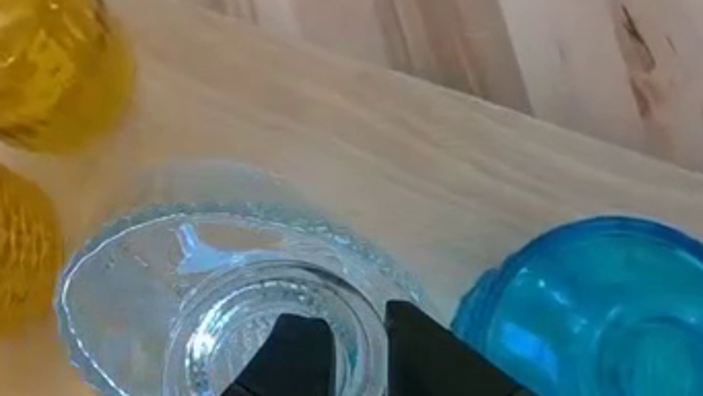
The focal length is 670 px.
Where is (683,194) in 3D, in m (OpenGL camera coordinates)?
(0.116, 0.001, -0.243)

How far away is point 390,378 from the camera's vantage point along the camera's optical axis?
9.6 cm

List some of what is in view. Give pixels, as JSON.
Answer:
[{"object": "clear vase", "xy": [238, 324]}]

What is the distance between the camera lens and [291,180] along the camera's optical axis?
0.776 feet

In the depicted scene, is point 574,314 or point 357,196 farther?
point 357,196

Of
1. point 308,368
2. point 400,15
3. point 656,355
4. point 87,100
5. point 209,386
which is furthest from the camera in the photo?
point 400,15

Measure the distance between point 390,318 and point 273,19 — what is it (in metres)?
0.220

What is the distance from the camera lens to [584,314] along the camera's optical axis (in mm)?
145

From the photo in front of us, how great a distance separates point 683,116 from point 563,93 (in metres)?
0.051

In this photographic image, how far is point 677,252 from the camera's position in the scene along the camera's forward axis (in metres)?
0.155

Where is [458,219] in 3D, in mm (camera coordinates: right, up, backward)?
(37, -8, -237)

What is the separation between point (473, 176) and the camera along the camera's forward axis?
0.787 feet

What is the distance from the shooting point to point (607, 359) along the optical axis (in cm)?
14.0

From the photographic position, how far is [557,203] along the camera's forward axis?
0.240 metres

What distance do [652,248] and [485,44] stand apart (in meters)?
0.161

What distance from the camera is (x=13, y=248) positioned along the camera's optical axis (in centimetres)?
18.2

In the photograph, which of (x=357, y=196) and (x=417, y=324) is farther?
(x=357, y=196)

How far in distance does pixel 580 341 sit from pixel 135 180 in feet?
0.521
